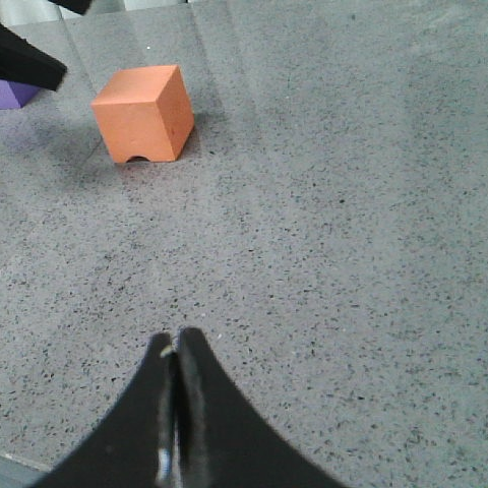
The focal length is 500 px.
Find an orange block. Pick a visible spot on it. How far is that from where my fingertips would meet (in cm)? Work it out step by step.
Where the fingertips would meet: pixel (187, 369), depth ~ 11.7 cm
Orange block: pixel (142, 107), depth ~ 40.2 cm
Forward = object depth - fingertip depth = 40.2 - 11.7 = 28.5 cm
Right of the fingertips ~ -2.8 cm
Down from the fingertips ~ -13.2 cm
Distance = sqrt(forward**2 + right**2 + down**2) = sqrt(28.5**2 + (-2.8)**2 + (-13.2)**2) = 31.5 cm
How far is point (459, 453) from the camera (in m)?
0.22
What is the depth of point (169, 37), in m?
0.64
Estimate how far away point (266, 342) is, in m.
0.28
